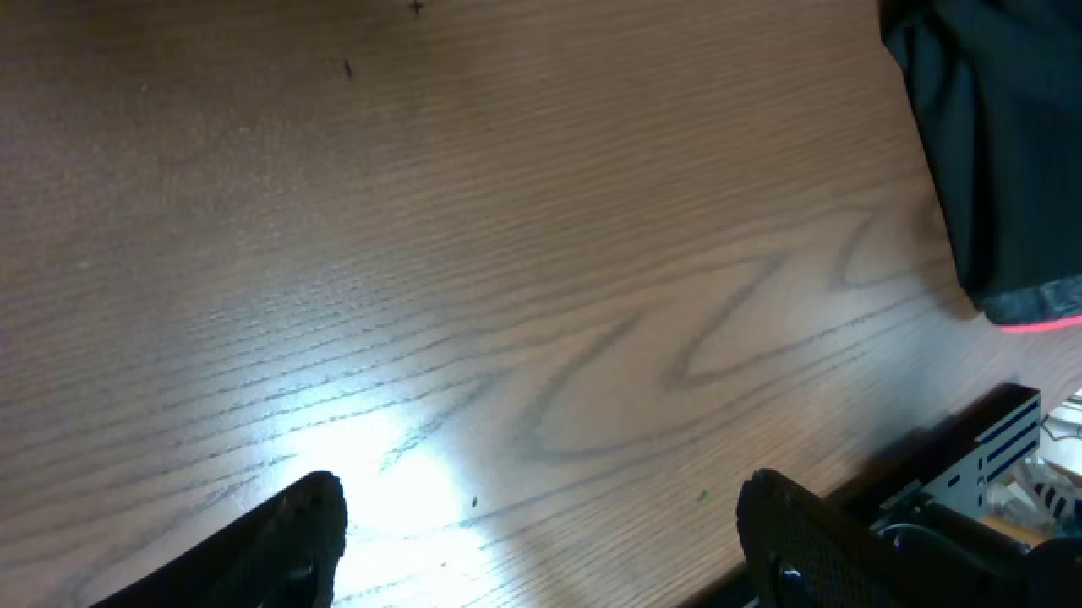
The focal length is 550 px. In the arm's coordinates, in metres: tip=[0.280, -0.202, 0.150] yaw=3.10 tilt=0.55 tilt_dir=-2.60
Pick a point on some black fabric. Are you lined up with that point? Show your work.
Black fabric: at (986, 53)
Where the gripper would land: (374, 328)
Offset right in the image ≈ 0.381 m
Offset up in the image ≈ 0.154 m
Image right, in the arm's axes = (cos(yaw), sin(yaw)) = (cos(3.10), sin(3.10)) = (-0.999, 0.042)
Image up, in the arm's axes = (-sin(yaw), cos(yaw)) = (-0.042, -0.999)
Move = offset right × image right + offset up × image up = 0.381 × (-0.999, 0.042) + 0.154 × (-0.042, -0.999) = (-0.387, -0.138) m
Target = tip + move = (0.280, -0.202) + (-0.387, -0.138) = (-0.107, -0.340) m
Length of the move = √((-0.387)² + (-0.138)²) = 0.411 m
Lined up (within 0.02 m)? 0.411 ≥ 0.02, so no
